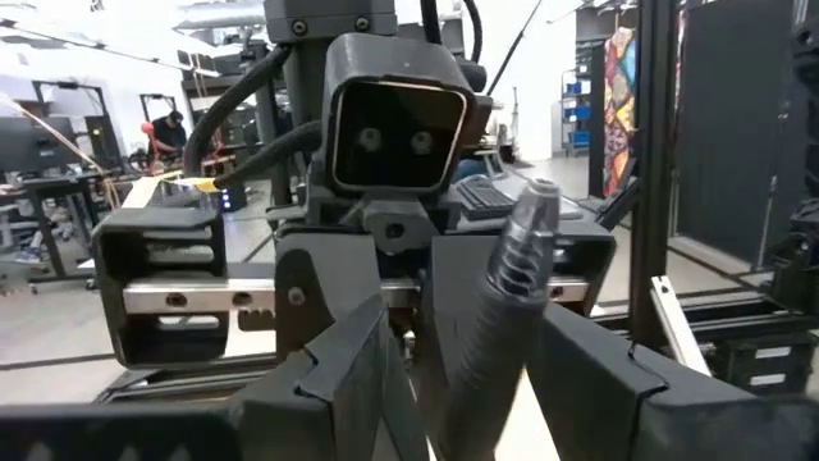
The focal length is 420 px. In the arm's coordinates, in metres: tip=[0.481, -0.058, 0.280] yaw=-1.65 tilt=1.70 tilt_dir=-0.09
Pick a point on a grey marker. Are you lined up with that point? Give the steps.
Grey marker: at (513, 288)
Where the gripper would land if it went straight down: (454, 348)
Gap right in the image ≈ 0.012 m
Gap up in the image ≈ -0.025 m, after correcting for the viewing angle (in raw pixels, the point is above the landing spot)
Image right, in the arm's axes = (cos(yaw), sin(yaw)) = (cos(-1.65), sin(-1.65)) = (-0.079, -0.997)
Image up, in the arm's axes = (-sin(yaw), cos(yaw)) = (0.997, -0.079)
Move = gap right * image right + gap up * image up = 0.012 * (-0.079, -0.997) + (-0.025) * (0.997, -0.079) = (-0.026, -0.010) m
Goal = tip + move = (0.481, -0.058) + (-0.026, -0.010) = (0.455, -0.068) m
Distance to move = sqrt((-0.026)^2 + (-0.010)^2) = 0.028 m
Lined up (within 0.02 m)? 0.028 >= 0.02, so no
